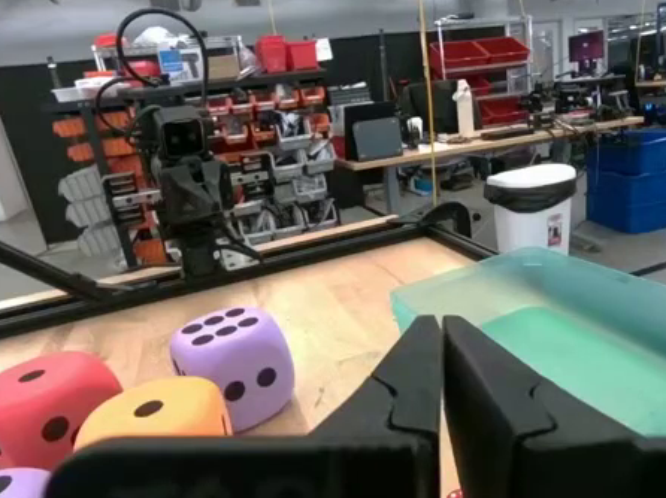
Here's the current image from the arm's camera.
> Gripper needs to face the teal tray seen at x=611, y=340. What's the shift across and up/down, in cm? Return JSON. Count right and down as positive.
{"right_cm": 19, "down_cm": 17}
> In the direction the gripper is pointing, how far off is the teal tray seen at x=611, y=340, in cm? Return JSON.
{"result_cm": 29}
